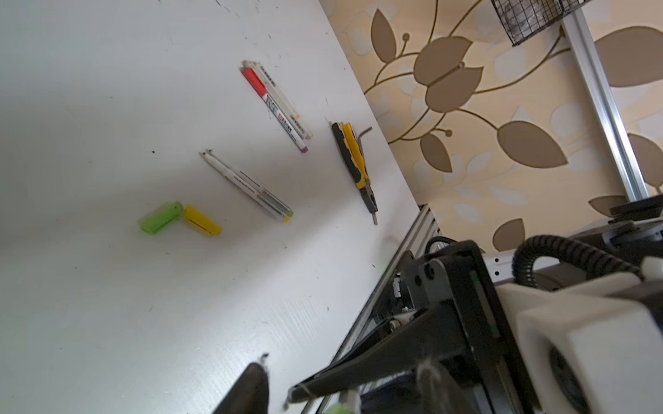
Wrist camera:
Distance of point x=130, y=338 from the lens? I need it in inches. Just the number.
10.3
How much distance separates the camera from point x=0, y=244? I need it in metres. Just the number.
0.225
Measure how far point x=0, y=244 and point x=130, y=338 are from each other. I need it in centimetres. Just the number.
10.8
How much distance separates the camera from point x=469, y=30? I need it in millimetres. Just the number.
634
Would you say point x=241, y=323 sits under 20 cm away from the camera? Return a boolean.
false
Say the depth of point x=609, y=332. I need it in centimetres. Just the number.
6.6
